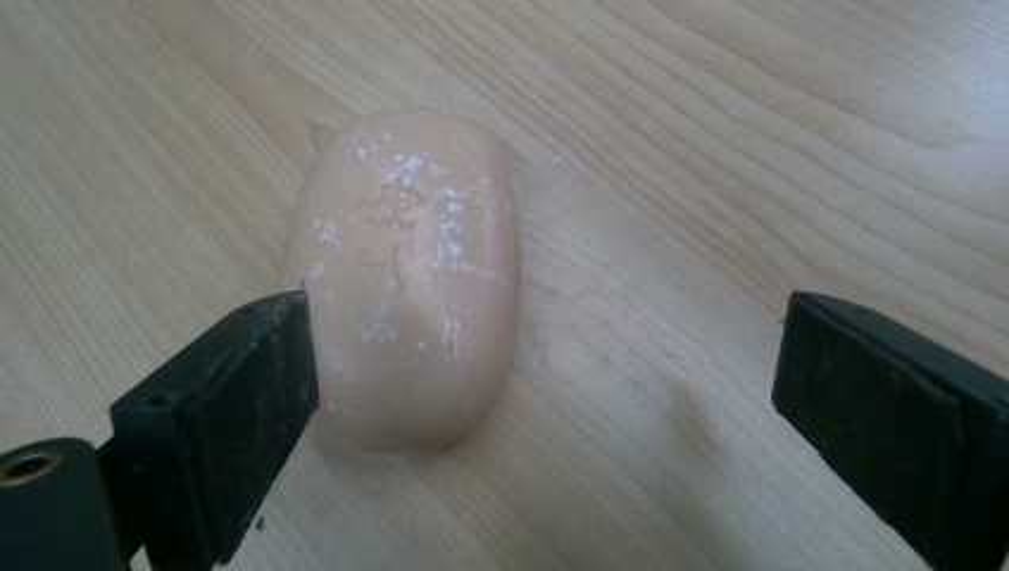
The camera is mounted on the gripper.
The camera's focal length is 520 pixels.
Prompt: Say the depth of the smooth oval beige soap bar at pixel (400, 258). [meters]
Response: 0.117 meters

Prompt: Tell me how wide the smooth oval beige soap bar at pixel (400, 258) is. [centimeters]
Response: 5.4 centimeters

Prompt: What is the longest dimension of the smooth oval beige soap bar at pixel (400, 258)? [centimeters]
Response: 8.3 centimeters

